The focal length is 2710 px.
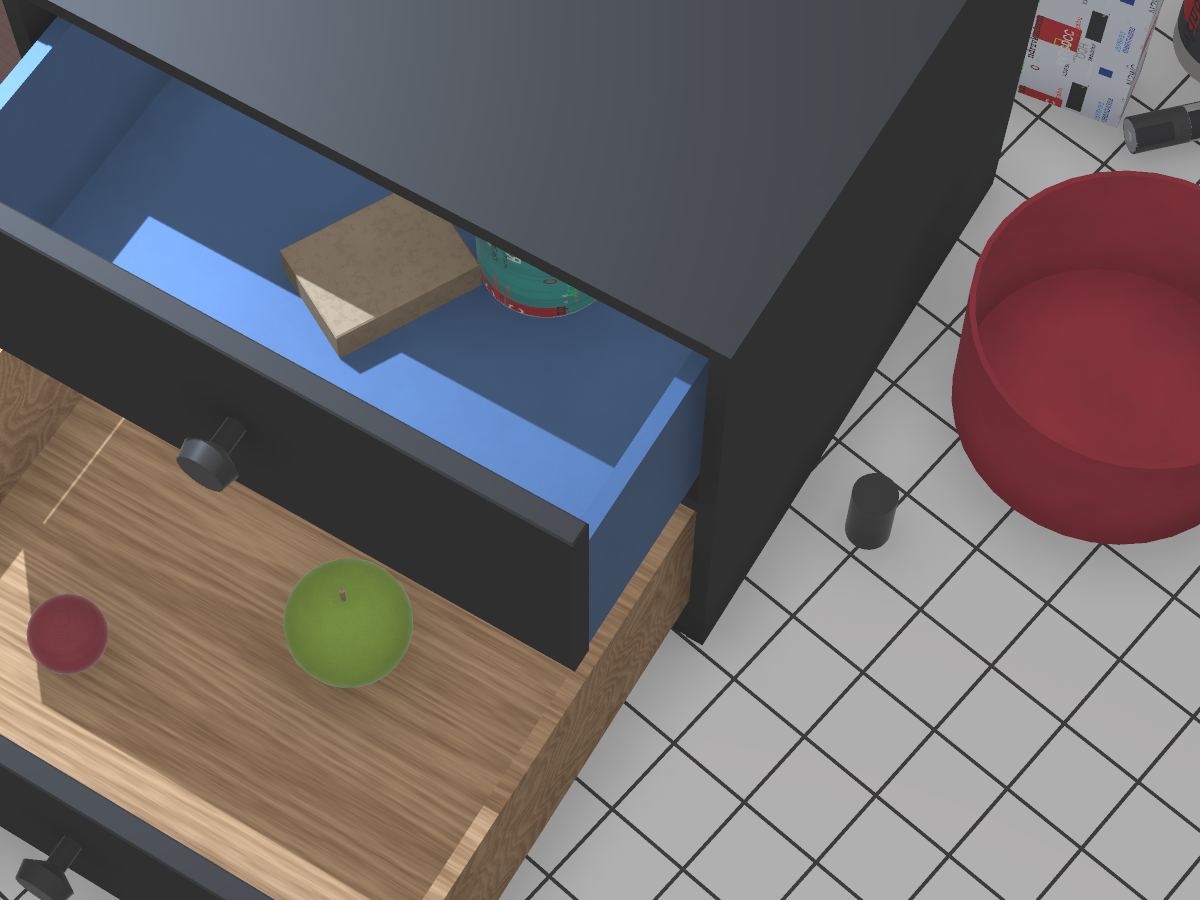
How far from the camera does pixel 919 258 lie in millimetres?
1396

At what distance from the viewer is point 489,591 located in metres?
1.171

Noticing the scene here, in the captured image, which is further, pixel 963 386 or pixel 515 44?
pixel 963 386

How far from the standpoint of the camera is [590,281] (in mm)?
1115

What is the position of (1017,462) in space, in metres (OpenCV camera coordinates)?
(0.210, 0.006, 1.365)

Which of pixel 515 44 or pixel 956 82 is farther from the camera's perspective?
pixel 956 82

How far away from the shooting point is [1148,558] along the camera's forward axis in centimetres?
139.6

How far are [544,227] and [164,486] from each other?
0.357 meters

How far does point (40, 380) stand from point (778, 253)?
0.434 m

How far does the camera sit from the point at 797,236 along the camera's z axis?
3.687 ft

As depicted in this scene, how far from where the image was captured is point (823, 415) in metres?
1.365

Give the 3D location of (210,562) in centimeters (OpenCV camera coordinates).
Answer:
(-19.8, 5.7, 137.9)

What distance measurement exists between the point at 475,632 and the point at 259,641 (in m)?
0.108

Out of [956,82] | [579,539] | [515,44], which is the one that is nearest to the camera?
[579,539]

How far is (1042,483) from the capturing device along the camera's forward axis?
1.364m

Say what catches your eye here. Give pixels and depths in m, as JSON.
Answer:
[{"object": "battery", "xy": [1162, 128], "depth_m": 1.489}, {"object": "cylinder", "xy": [871, 511], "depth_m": 1.361}]

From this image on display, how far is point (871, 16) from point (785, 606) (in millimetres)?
341

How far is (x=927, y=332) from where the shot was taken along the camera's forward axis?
1454mm
